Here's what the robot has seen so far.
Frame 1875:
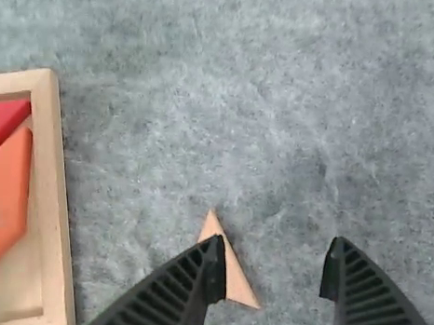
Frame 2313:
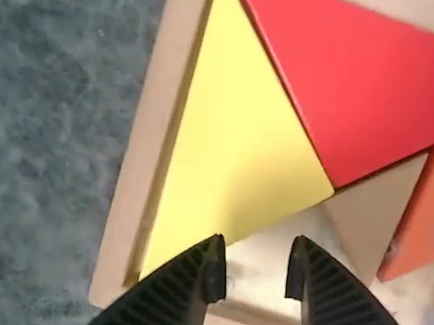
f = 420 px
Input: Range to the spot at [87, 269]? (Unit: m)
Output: The depth is 0.146m.
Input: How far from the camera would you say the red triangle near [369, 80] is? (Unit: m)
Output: The camera is 0.113m from the red triangle near [369, 80].
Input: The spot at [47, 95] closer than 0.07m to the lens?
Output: No
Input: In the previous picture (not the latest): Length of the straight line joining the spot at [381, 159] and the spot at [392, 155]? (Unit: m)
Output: My estimate is 0.006m.
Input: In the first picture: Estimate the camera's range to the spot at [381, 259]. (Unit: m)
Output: It's about 0.185m away.
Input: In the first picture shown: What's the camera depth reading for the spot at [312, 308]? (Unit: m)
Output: Close to 0.181m.
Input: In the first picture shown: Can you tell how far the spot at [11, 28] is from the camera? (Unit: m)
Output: Approximately 0.225m.
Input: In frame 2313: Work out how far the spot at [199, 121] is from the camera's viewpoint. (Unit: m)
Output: 0.121m.
